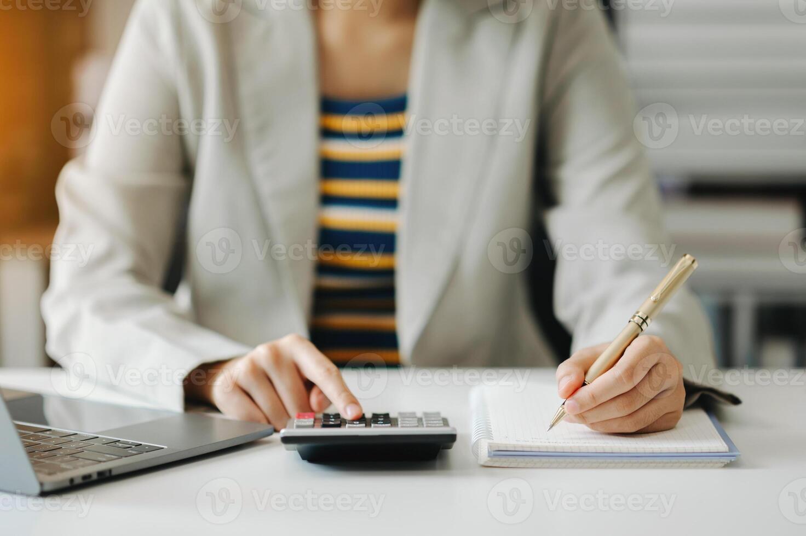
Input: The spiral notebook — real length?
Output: Roughly 190 millimeters at its longest.
